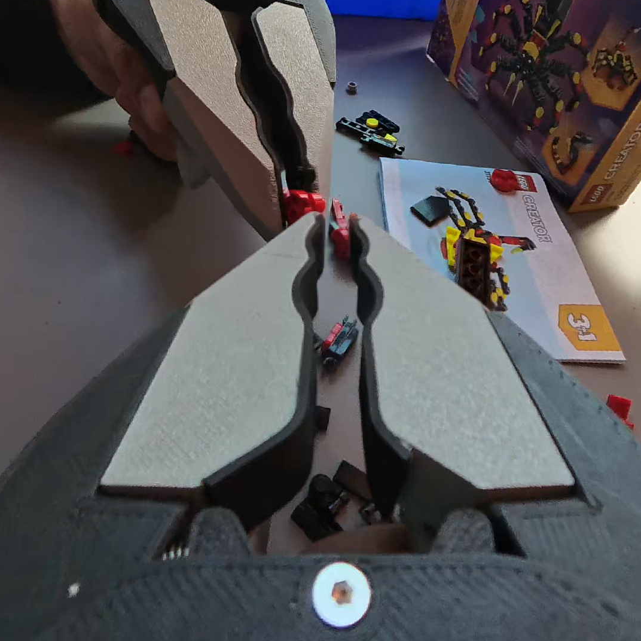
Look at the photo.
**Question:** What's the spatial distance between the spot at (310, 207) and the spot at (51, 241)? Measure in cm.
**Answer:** 14.4 cm

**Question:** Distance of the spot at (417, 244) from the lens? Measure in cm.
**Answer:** 24.8 cm

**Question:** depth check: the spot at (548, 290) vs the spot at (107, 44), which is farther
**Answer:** the spot at (548, 290)

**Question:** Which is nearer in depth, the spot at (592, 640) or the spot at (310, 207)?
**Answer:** the spot at (592, 640)

